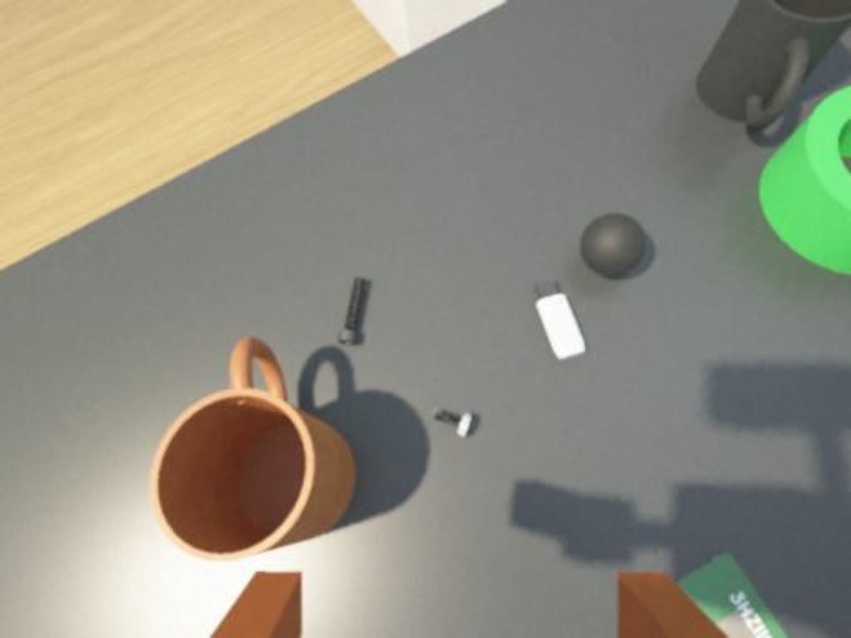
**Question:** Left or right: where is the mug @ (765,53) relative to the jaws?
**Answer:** right

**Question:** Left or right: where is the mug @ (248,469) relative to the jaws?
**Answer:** left

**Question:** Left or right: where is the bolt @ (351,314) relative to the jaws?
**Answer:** left

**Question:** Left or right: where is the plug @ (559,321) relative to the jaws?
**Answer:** right

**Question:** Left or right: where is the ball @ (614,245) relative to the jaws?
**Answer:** right

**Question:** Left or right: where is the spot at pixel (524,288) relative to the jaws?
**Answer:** right

